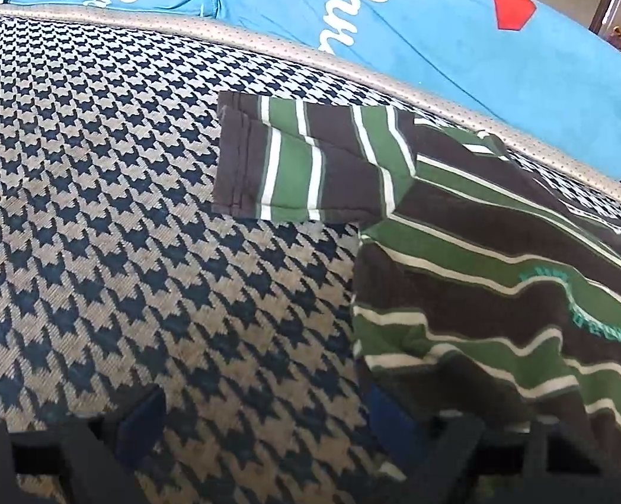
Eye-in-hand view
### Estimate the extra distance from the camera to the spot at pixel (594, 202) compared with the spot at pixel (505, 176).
6.4 cm

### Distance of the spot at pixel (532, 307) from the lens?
24.9 cm

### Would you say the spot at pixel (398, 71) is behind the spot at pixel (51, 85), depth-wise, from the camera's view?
Yes

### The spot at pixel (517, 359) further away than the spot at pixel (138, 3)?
No

